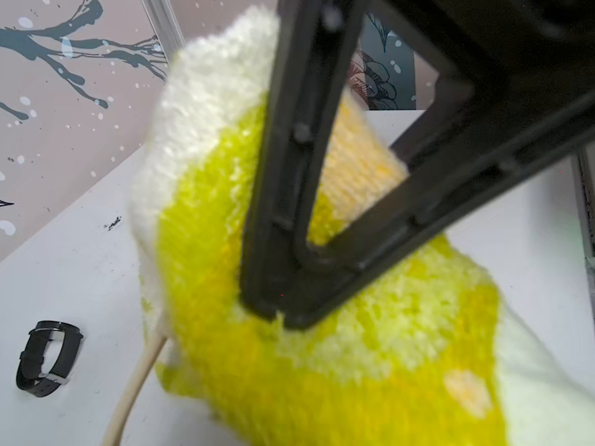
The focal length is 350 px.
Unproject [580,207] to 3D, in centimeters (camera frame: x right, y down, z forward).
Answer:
(28.1, -1.5, 35.8)

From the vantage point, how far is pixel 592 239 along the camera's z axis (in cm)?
33.4

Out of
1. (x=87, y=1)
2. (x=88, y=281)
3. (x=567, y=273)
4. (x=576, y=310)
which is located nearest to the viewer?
(x=576, y=310)

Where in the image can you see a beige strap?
(118, 420)

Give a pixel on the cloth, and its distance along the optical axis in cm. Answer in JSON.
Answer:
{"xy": [330, 384], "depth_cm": 6.4}

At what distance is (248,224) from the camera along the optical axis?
2.36 inches

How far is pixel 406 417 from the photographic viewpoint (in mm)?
63

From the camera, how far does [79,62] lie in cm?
61.0

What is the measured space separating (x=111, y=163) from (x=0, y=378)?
0.430 metres

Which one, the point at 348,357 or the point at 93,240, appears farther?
the point at 93,240

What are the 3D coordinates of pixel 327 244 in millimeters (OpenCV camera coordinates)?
(5, 4, 65)

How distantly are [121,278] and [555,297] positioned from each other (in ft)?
1.480

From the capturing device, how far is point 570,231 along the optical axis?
34.1cm

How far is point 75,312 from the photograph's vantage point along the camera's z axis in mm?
402

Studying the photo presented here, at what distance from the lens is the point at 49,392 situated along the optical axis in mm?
329

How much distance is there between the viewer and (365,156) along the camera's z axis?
0.064m

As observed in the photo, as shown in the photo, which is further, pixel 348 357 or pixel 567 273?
pixel 567 273

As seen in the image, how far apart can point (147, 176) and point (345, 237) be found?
0.119 feet

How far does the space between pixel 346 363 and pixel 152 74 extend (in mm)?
820
